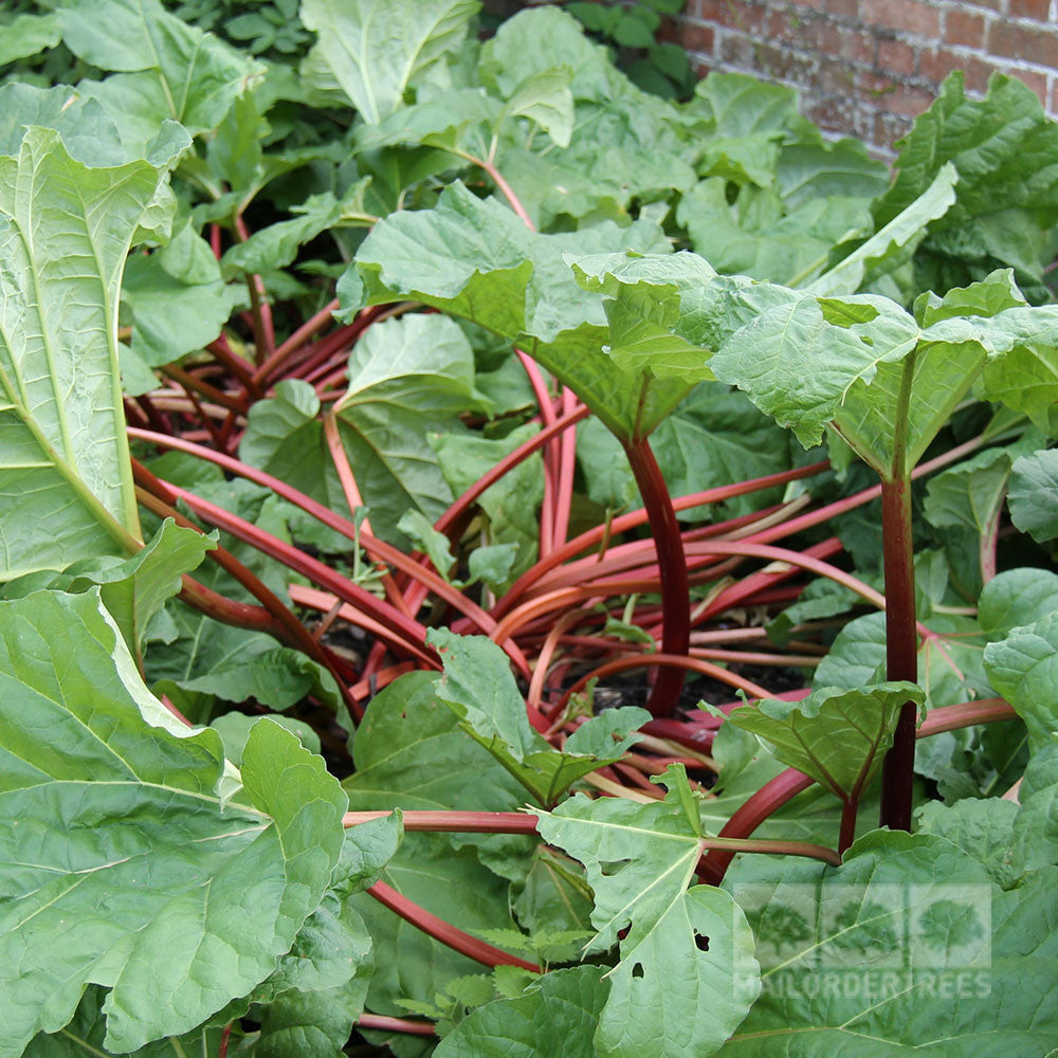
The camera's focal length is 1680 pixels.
Question: What's the range from the camera to the large green leaf located at x=513, y=294? Round it. Tell me briefly.
Answer: Estimated at 1.7 meters.

Question: What's the distance from my viewpoint to pixel x=645, y=773? Round it. Tell me briefly.
Answer: It's 1.8 meters away.

Question: Camera distance of pixel x=395, y=758? Round it. Tell me briefly.
Answer: Pixel x=395, y=758 sits about 1.7 meters away.

Question: Range to pixel x=571, y=817? Round it. Tell me briefly.
Answer: It's 1.5 meters away.

